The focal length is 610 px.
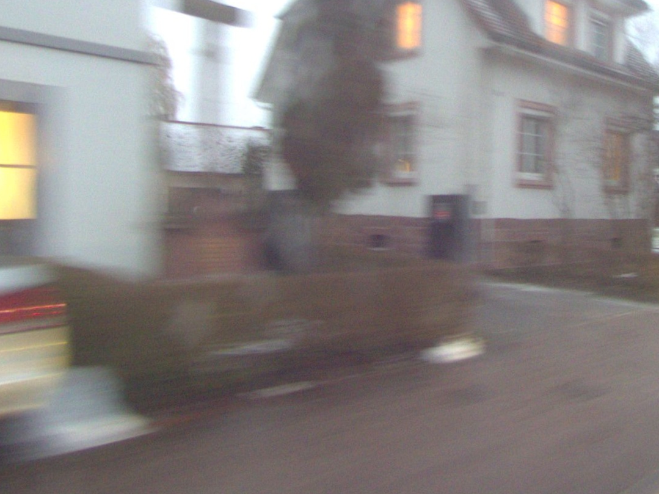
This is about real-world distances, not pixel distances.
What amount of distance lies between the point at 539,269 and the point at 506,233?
1.78m

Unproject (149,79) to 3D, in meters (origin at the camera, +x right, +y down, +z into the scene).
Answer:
(-2.37, -2.15, 8.25)

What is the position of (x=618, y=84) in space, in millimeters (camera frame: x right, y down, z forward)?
(7494, -4046, 14876)

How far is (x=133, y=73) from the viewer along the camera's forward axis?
8.14m

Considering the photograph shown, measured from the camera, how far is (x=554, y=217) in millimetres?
13560

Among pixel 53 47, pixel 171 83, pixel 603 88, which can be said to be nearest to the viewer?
pixel 53 47

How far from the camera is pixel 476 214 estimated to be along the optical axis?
12.0 meters

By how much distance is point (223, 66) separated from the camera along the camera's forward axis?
7.25m

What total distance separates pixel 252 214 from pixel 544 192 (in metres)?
8.12

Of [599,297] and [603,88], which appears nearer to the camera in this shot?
[599,297]

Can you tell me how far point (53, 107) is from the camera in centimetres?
764

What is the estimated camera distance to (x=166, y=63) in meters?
8.29

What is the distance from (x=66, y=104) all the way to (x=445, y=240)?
300 inches

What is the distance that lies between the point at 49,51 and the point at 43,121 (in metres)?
0.83

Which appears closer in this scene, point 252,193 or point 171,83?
point 252,193

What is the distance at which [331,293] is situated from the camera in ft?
16.4

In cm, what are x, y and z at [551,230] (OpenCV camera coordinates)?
(510, -35, 1352)

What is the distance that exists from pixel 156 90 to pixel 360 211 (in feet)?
25.2

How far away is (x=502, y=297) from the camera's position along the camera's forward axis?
897cm

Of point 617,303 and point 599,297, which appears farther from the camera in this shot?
point 599,297

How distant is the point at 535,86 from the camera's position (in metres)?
12.9

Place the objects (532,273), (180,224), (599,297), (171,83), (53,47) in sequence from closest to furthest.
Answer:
(180,224)
(53,47)
(171,83)
(599,297)
(532,273)

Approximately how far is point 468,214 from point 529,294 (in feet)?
10.6
